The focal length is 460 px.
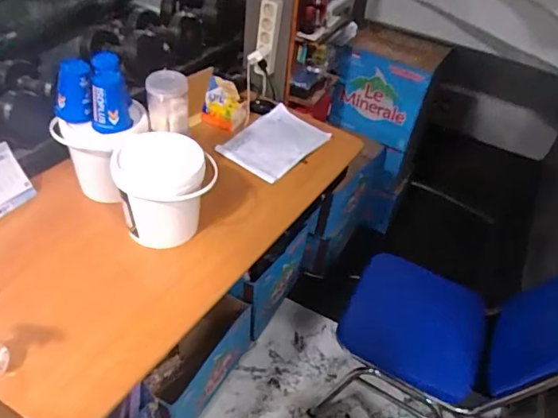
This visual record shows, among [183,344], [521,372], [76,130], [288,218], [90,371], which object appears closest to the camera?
[90,371]

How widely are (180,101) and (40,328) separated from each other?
23.46 inches

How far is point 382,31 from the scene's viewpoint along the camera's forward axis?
198.3 cm

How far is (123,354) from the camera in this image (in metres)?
0.89

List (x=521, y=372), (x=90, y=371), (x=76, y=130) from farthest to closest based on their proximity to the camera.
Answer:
(x=521, y=372)
(x=76, y=130)
(x=90, y=371)

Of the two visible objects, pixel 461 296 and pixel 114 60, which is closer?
pixel 114 60

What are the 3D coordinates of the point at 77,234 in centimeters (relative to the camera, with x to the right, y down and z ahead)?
(-51.3, 6.6, 117.5)

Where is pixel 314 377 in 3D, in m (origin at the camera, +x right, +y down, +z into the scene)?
(0.143, 0.672, 1.844)

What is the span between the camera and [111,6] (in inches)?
92.93

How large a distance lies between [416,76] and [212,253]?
1.31 m

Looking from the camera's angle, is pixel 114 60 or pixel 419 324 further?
pixel 419 324

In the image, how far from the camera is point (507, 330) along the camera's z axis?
1529 millimetres

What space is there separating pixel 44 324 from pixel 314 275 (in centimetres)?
147.6

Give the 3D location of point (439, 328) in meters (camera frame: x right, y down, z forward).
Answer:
(0.583, 0.434, 1.675)

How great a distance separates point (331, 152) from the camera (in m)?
1.51

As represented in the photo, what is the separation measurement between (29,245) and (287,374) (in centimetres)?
112.2

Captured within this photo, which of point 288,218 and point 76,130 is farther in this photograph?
point 288,218

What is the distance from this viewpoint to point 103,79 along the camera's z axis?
1080 mm

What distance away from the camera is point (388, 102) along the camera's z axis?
204.3cm

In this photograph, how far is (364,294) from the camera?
5.740 feet

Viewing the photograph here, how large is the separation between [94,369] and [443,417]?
1440mm

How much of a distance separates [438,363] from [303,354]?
1.807ft

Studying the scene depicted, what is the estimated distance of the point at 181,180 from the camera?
39.72 inches
